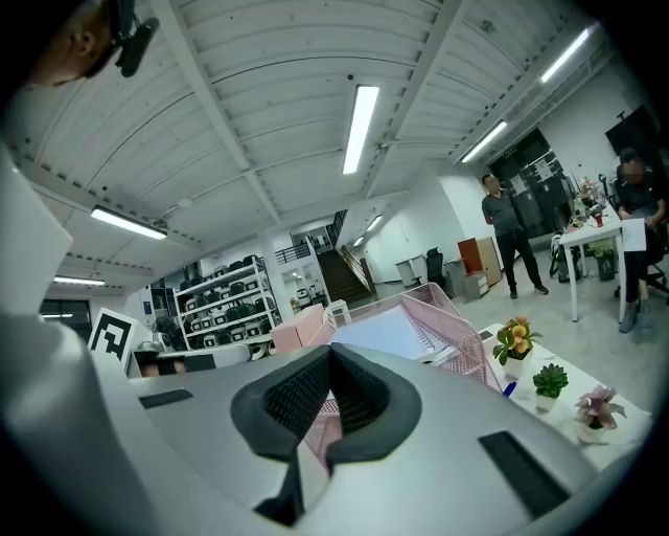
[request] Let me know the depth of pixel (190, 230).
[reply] 2.42 metres
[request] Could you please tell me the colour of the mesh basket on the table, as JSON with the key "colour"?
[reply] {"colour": "pink"}
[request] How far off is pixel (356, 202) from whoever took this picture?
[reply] 3.39 metres
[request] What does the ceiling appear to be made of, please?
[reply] The ceiling appears to be made of white corrugated metal panels.
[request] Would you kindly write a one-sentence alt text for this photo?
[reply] A fisheye view from a gripper in a bright white workspace, with small potted plants on a table, shelves of equipment, and people in the background.
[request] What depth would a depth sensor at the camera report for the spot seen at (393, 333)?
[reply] 0.27 metres
